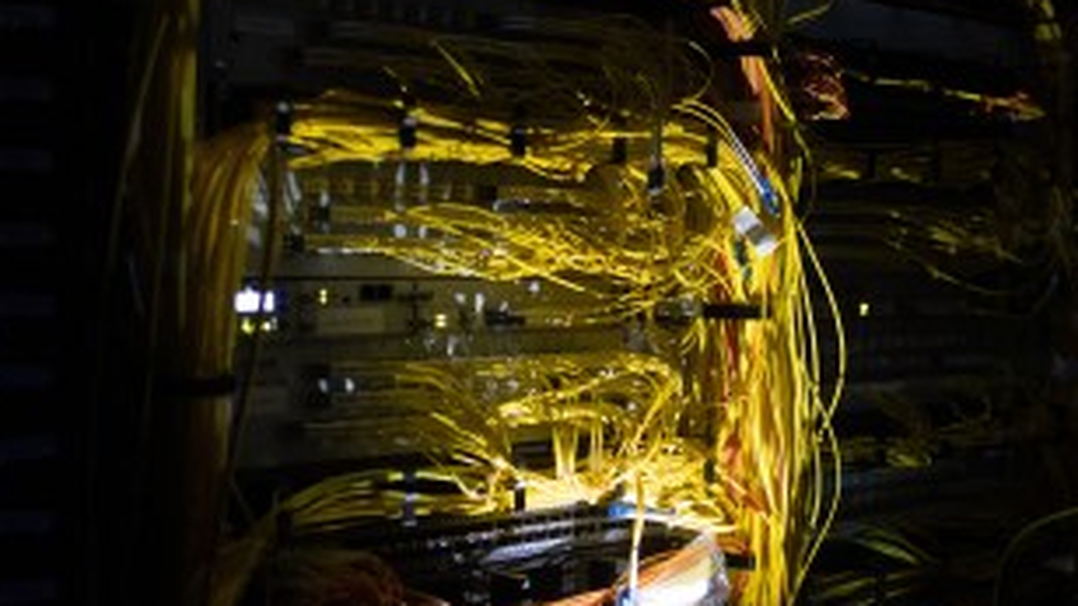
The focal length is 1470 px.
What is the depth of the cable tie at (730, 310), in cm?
235.0
